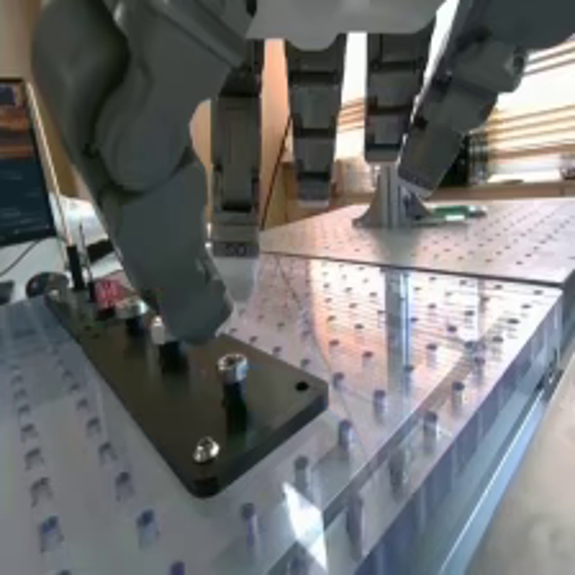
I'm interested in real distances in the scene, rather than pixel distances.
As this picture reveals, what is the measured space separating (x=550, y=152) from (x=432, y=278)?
2391 mm

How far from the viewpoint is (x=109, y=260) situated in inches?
40.16

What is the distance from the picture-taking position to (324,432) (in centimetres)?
14.2

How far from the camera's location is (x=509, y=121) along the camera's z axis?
7.373 feet

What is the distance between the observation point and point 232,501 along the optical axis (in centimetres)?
11.8

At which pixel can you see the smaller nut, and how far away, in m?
[232, 368], 0.151 m

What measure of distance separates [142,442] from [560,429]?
15.1 cm

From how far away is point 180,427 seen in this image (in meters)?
0.146

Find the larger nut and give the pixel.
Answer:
[163,332]

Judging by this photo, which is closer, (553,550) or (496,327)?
(553,550)

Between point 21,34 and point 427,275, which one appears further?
point 21,34

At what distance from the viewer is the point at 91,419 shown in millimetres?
174

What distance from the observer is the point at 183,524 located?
0.113m

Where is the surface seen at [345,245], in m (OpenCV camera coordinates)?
(0.070, -0.040, 0.455)

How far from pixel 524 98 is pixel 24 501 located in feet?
9.010

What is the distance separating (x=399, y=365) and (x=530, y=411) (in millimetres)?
88

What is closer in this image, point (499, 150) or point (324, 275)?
point (324, 275)

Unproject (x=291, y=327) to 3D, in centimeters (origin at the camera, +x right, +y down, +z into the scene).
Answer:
(0.0, 2.1, 24.1)

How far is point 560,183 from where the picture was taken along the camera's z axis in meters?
2.010
